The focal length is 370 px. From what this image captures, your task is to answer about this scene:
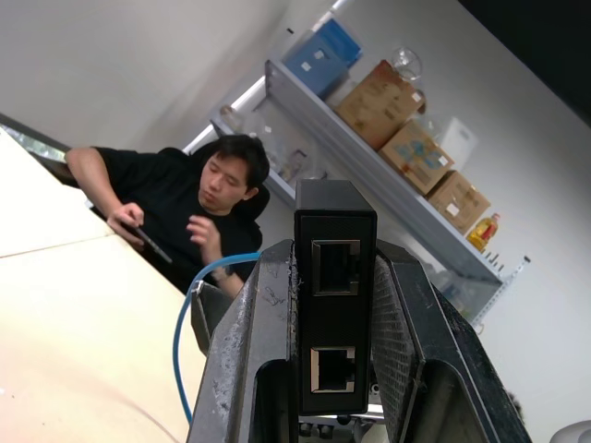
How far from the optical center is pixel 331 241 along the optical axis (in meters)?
0.088

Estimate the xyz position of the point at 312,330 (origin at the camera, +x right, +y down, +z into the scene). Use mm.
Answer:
(4, 27, 91)

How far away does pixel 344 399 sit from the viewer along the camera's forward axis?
0.097 m

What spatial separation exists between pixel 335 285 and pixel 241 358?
0.036 m

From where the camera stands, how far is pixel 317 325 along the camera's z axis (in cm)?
9.1

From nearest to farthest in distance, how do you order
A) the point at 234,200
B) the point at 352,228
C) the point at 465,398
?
1. the point at 465,398
2. the point at 352,228
3. the point at 234,200

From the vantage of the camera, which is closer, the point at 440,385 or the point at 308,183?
the point at 440,385

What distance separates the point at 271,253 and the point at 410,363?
3.8 centimetres

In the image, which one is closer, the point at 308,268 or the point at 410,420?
the point at 410,420

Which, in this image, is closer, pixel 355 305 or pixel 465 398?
pixel 465 398

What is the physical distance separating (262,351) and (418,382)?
0.027 metres

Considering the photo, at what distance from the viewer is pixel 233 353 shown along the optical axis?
0.062m

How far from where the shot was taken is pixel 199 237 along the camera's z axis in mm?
1019

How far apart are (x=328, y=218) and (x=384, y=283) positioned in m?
0.020

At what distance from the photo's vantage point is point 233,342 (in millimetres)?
64

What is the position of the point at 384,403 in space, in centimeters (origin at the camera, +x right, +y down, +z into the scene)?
(2.0, 4.0, 8.0)

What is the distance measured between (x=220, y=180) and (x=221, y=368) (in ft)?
3.544

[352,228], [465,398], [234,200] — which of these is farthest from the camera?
[234,200]

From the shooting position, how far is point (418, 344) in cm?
6.1

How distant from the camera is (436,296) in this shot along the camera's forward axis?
0.070m

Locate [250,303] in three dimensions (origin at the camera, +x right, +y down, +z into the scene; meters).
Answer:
(-0.009, 0.016, 0.072)

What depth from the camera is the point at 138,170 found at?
3.646ft
